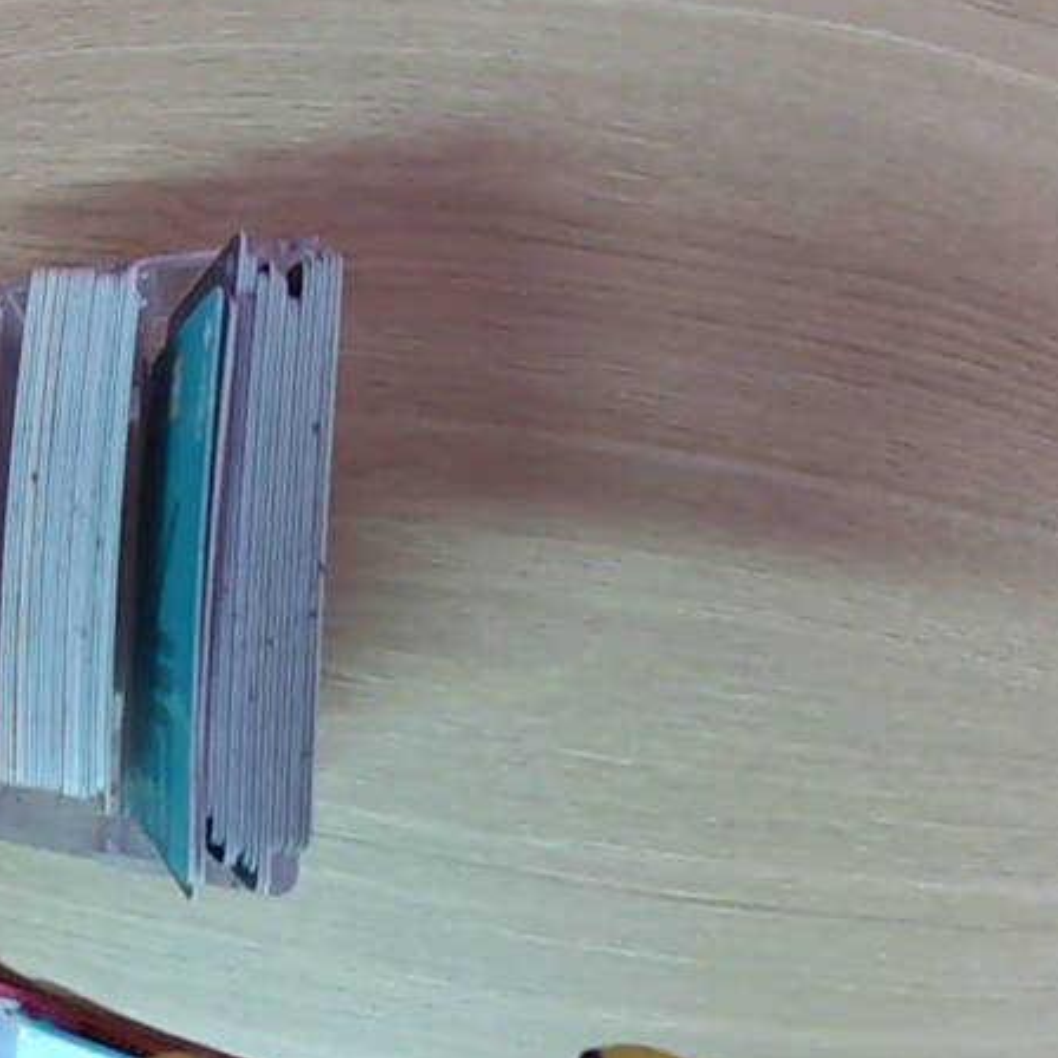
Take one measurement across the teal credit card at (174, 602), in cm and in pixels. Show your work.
True size ≈ 8.8 cm
Edges: (160, 856), (193, 290)
Size in the image = √((193 − 160)² + (856 − 290)²) = 567 px
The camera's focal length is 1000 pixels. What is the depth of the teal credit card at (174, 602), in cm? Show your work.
Distance = focal length × true size ÷ size in the image = 1000 × 8.8 ÷ 567 = 15.5 cm
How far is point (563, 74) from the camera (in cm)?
20.7
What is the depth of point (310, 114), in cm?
21.5
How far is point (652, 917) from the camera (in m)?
0.202
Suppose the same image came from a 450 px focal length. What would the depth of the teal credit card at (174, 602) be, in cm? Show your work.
Distance = focal length × true size ÷ size in the image = 450 × 8.8 ÷ 567 = 7.0 cm
